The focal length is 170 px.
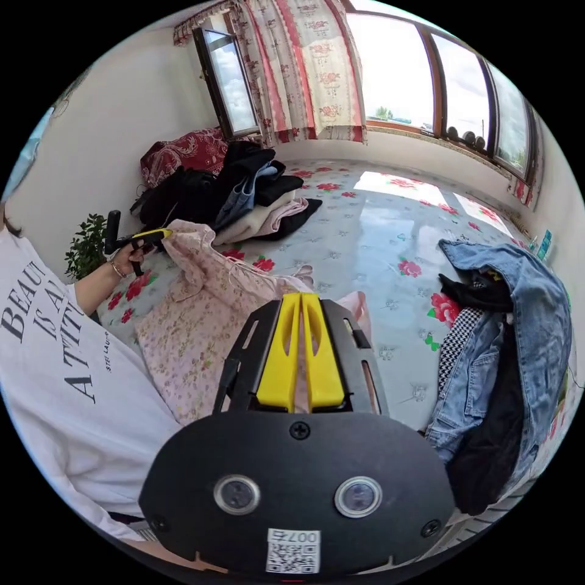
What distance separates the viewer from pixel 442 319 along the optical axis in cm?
44.4

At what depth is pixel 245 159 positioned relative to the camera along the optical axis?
1.762ft

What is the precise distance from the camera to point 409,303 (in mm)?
501

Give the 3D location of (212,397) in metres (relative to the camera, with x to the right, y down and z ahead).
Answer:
(-0.230, 0.291, 0.426)

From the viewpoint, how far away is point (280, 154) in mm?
1719

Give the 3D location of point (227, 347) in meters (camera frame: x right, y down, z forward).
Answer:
(-0.202, 0.156, 0.516)

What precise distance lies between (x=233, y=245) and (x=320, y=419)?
0.928 meters

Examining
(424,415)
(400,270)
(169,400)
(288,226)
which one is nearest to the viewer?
(424,415)

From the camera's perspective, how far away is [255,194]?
0.626 metres

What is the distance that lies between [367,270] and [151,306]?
101.3 cm

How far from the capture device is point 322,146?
58.71 inches

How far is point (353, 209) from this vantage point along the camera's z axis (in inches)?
35.44

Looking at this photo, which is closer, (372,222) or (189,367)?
(189,367)

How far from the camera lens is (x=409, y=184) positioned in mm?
1114

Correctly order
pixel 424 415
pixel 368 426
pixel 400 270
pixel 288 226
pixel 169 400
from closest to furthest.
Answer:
pixel 368 426 < pixel 424 415 < pixel 169 400 < pixel 400 270 < pixel 288 226

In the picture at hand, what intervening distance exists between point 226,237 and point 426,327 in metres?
0.942

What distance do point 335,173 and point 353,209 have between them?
2.620 feet

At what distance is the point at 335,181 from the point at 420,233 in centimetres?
86.8

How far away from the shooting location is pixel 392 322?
476 millimetres

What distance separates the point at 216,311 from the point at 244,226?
38.4 cm

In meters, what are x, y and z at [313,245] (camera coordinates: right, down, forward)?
(0.101, -0.233, 0.741)

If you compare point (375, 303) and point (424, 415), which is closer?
point (424, 415)

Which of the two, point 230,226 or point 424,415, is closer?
point 424,415
